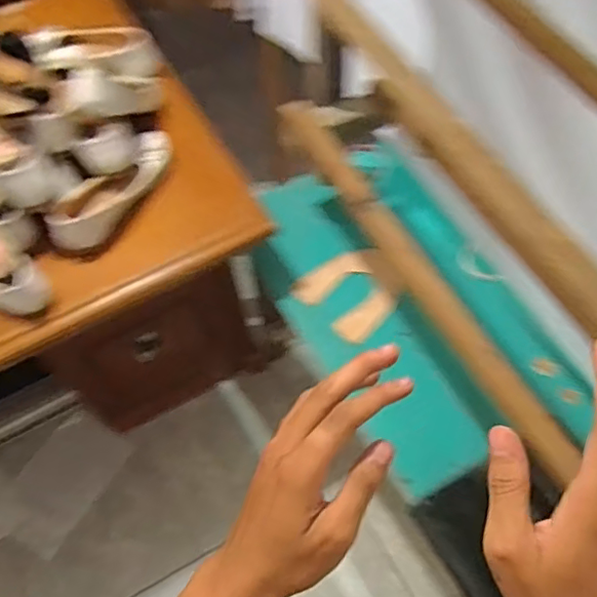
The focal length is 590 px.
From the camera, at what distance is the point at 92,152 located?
3.160 feet

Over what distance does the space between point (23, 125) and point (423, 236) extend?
26.31 inches

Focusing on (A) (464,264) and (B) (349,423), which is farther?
(A) (464,264)

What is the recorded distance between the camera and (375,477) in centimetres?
33.5

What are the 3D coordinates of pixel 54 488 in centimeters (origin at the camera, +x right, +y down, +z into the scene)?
(-61.5, 49.8, 147.3)

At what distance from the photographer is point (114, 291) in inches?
35.47

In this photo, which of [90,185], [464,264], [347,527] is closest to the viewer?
[347,527]

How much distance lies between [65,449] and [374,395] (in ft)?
4.46

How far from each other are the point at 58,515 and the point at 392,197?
1.12 metres

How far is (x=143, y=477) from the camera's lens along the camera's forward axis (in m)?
1.51

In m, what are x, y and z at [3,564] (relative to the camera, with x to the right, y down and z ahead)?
(-0.727, 0.671, 1.410)

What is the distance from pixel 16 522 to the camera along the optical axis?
1.44 m

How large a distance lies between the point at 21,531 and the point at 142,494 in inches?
11.81

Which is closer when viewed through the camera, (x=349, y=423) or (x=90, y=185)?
(x=349, y=423)

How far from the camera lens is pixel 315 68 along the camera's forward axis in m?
0.98

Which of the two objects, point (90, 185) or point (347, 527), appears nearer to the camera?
point (347, 527)

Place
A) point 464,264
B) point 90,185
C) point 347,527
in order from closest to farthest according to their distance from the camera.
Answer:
point 347,527, point 90,185, point 464,264

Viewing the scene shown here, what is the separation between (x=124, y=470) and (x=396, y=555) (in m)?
0.73

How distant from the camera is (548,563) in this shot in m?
0.27

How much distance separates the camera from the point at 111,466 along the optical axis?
1493mm

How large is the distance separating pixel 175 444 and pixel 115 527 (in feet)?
0.86

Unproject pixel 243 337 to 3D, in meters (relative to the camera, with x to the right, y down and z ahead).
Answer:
(-0.136, 0.119, 1.532)

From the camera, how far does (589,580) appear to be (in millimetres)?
253
